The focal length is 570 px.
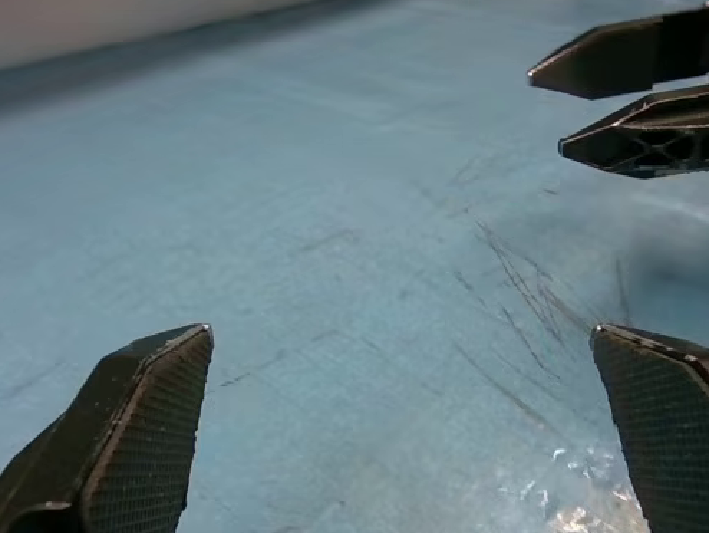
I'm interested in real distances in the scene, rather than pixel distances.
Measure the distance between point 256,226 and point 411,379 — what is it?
0.121 meters

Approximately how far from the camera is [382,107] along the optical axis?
38.8 centimetres

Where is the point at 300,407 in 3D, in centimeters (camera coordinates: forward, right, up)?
(17.8, -1.7, -4.5)

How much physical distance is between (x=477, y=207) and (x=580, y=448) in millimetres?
139

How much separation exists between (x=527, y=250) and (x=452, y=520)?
0.131 meters

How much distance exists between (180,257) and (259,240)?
1.40 inches

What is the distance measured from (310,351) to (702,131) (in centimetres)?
14.6

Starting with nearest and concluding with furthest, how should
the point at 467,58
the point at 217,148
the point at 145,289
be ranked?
the point at 145,289 → the point at 217,148 → the point at 467,58

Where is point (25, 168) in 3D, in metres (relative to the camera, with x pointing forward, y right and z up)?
(0.336, -0.195, 0.058)

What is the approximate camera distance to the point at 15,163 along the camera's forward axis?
343 mm

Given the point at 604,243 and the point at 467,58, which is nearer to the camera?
the point at 604,243

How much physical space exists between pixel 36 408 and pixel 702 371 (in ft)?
0.617

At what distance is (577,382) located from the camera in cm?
18.2

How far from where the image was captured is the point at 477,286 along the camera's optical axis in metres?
0.225

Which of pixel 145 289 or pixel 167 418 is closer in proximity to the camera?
pixel 167 418

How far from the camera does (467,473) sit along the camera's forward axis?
0.156 metres

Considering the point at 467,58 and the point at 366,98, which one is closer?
the point at 366,98

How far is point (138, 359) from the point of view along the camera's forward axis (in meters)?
0.080

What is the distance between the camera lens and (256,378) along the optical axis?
18.9 centimetres

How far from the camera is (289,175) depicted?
31.2 centimetres

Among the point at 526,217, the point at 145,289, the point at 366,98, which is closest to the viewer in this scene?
the point at 145,289

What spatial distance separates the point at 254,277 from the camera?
23.6cm

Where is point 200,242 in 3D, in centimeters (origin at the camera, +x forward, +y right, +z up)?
(26.1, -7.0, 1.1)
